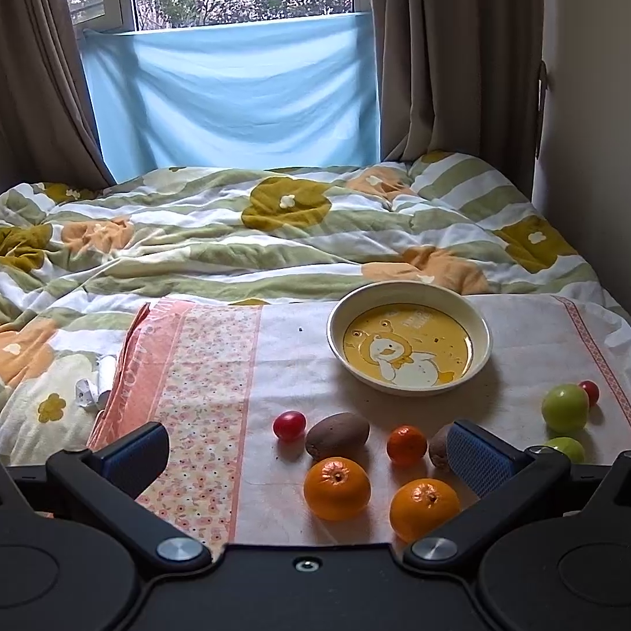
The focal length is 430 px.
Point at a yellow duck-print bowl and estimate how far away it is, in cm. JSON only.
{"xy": [402, 336], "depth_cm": 53.6}
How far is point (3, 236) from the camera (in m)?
1.092
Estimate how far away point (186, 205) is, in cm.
127.4
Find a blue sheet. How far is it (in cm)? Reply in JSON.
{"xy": [283, 93], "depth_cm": 150.4}
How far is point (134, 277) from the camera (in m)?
1.031
